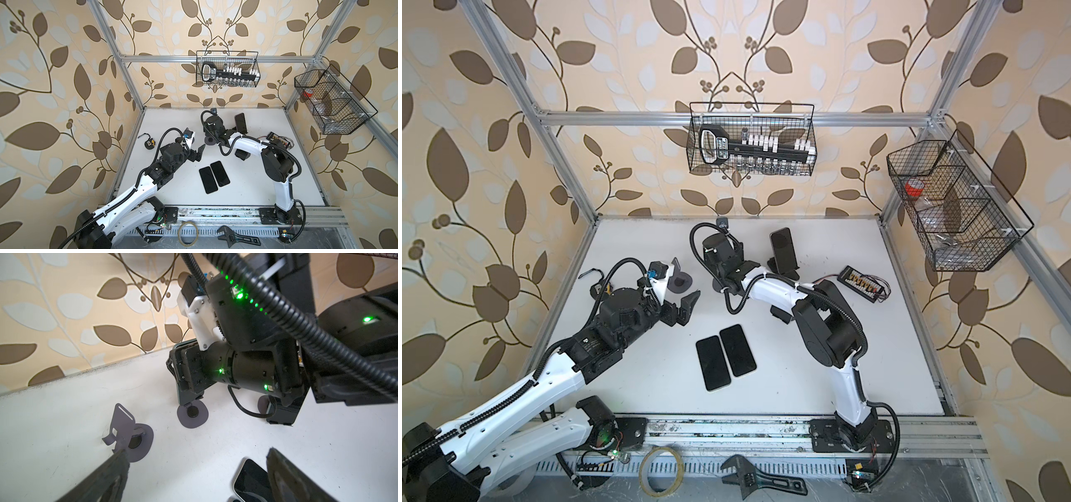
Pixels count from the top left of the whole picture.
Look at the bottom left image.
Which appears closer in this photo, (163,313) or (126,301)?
(126,301)

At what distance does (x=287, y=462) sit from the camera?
3.04 inches

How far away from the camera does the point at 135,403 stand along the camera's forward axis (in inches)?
15.76

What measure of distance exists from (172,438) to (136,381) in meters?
0.222

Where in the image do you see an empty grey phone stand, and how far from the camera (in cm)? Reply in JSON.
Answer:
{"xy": [123, 425], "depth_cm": 26.1}

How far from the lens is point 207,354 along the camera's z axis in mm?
196

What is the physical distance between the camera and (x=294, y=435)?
0.351m

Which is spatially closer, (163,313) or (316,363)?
(316,363)

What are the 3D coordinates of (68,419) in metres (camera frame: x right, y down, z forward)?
(-0.339, 0.102, 0.360)

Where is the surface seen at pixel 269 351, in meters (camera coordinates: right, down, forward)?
(0.066, -0.022, 0.130)

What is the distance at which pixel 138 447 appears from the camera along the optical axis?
1.042ft

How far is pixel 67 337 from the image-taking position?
1.391ft

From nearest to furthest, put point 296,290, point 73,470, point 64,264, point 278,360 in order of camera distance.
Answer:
1. point 296,290
2. point 278,360
3. point 73,470
4. point 64,264

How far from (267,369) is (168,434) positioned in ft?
0.949

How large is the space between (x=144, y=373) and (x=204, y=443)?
0.961 ft

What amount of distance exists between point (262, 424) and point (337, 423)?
0.208m

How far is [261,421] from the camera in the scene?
37.3 cm

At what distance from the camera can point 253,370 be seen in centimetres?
13.9
